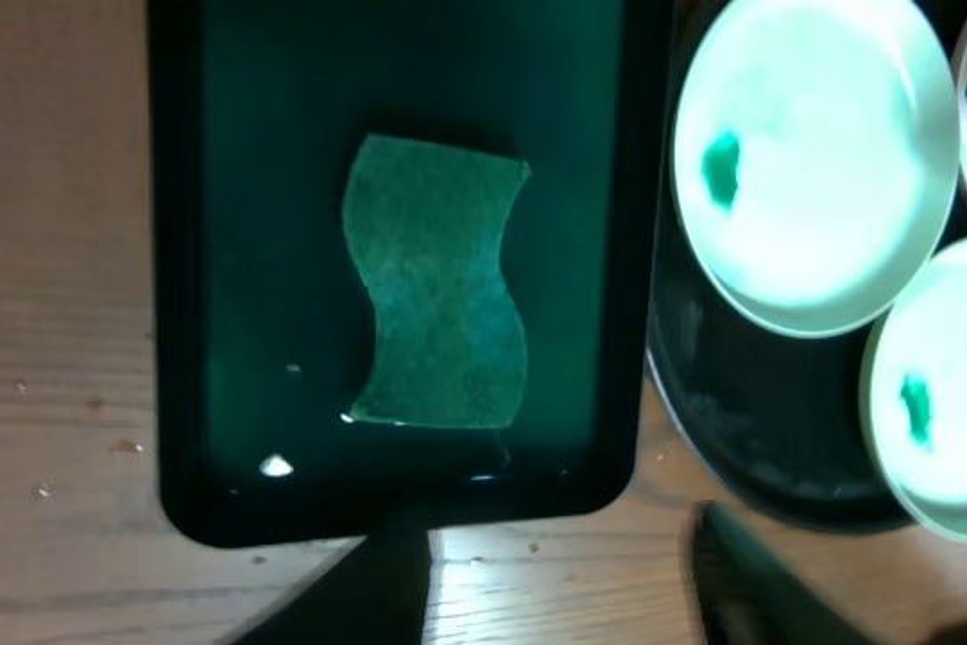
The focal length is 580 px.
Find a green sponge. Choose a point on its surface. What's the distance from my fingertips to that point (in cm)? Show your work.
Where the fingertips would meet: pixel (555, 529), depth ≈ 9.5 cm
Green sponge: pixel (432, 194), depth ≈ 22.5 cm
Ahead = object depth − fingertip depth = 22.5 − 9.5 = 13.0 cm
Right of the fingertips ≈ -4.9 cm
Down from the fingertips ≈ -8.4 cm
Distance = √(ahead² + right² + down²) = √(13.0² + (-4.9)² + (-8.4)²) = 16.2 cm
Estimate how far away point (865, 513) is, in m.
0.354
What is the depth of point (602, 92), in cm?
27.1
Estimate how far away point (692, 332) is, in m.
0.303
